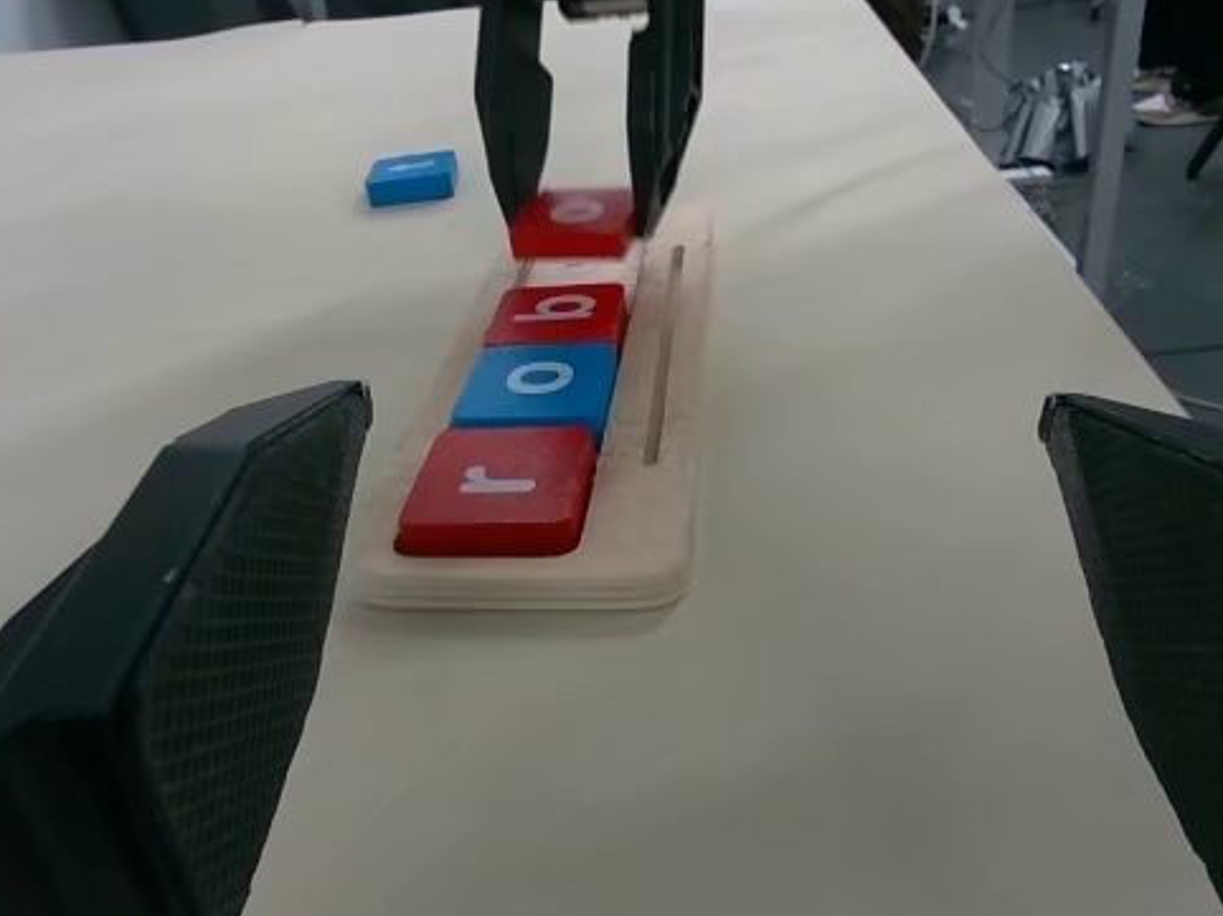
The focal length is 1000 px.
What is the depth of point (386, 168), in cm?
37.0
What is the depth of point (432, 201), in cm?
36.2
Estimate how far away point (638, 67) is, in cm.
24.2
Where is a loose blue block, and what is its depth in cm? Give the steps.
Pixel: (414, 178)
Opposite edges: (367, 184), (456, 175)
Size in the image = sqrt((456 - 367)^2 + (184 - 175)^2) = 89 px
True size: about 3.3 cm
Depth = focal length * true size / size in the image = 1000 * 3.3 / 89 = 37.1 cm
